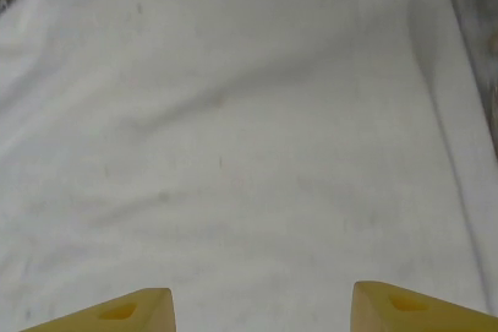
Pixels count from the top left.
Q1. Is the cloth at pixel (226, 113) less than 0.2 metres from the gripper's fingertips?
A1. Yes.

